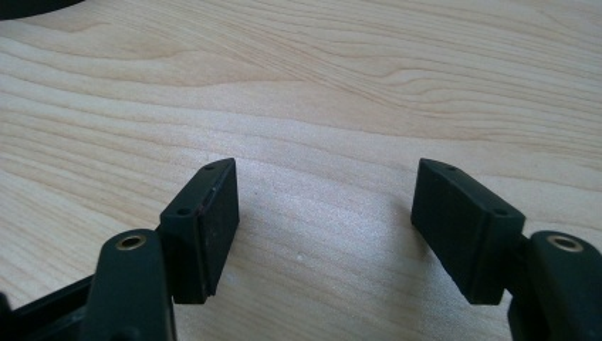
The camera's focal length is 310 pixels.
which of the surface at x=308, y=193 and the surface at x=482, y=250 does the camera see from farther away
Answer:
The surface at x=308, y=193.
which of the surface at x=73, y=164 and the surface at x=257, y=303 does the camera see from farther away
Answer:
The surface at x=73, y=164.
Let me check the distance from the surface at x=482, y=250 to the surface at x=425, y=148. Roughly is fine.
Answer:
Around 7 cm.
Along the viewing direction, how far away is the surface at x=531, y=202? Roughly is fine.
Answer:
Around 11 cm.
